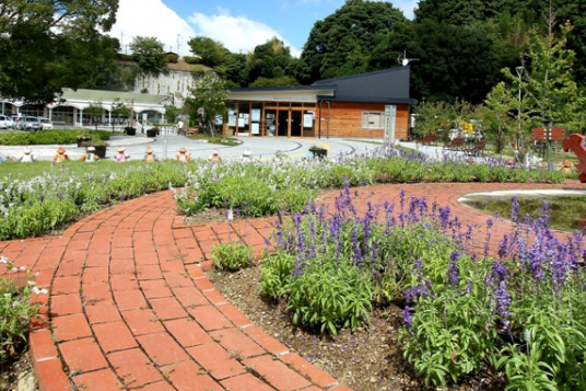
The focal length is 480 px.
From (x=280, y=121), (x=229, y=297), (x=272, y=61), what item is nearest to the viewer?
(x=229, y=297)

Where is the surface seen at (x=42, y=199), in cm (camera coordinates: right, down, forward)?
(-281, 3, 536)

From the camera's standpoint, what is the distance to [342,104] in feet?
113

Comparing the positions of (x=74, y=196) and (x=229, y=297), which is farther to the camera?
(x=74, y=196)

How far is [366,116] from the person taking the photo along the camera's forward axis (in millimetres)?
34977

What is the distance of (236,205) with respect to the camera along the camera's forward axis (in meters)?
5.51

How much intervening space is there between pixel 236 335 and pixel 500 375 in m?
1.43

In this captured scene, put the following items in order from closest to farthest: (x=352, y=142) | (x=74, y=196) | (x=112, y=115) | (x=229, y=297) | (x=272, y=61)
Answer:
1. (x=229, y=297)
2. (x=74, y=196)
3. (x=352, y=142)
4. (x=112, y=115)
5. (x=272, y=61)

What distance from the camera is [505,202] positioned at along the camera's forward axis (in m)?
6.84

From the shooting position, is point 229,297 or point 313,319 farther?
point 229,297

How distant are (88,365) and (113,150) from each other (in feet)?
64.8

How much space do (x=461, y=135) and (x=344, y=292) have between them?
2508cm

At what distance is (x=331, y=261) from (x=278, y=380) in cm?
90

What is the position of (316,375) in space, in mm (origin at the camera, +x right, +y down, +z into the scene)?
(117, 886, 2525)

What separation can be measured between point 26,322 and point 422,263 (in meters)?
2.32

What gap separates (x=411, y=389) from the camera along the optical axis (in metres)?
2.41

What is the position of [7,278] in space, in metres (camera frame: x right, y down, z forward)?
(-1.83, 0.52, 3.12)

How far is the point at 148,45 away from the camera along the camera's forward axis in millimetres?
63655

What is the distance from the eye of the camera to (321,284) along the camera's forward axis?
2844 millimetres

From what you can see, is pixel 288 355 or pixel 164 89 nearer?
pixel 288 355

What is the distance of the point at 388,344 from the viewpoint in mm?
2778

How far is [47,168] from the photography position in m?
11.1

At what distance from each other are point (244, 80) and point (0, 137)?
129ft
